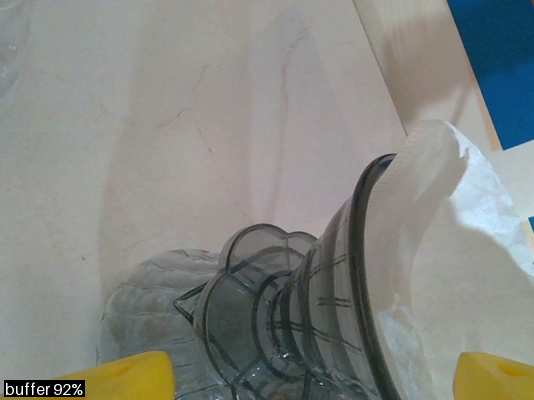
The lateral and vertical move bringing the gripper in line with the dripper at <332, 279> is 0.2 inches right and 0.5 inches up.
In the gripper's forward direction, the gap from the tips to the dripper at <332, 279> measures 0.9 inches.
